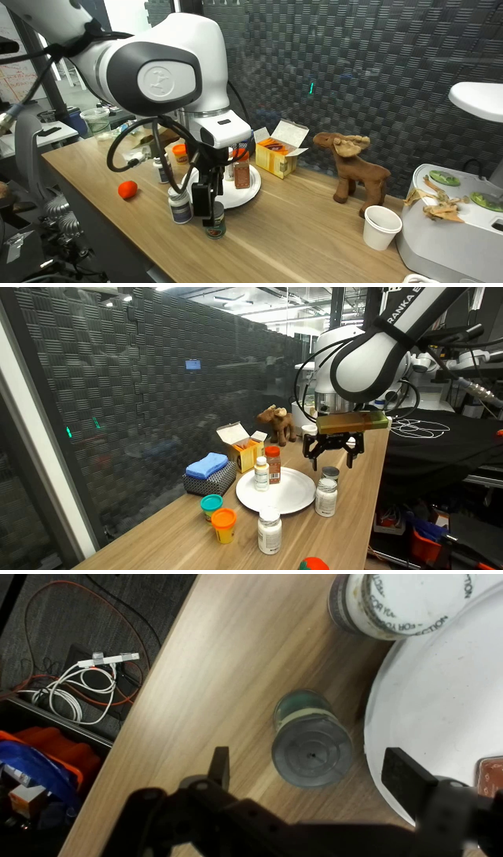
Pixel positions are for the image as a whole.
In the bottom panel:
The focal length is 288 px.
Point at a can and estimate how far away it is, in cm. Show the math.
Position in the image: (312, 751)
Opposite edges: (274, 738), (350, 738)
Apparent size = 350 - 274 = 76 px
Actual size ≈ 4.1 cm
Distance = focal length · actual size / apparent size = 288 · 4.1 / 76 = 15.5 cm
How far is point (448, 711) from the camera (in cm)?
20.9
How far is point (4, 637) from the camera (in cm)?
133.3
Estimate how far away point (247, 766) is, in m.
0.239
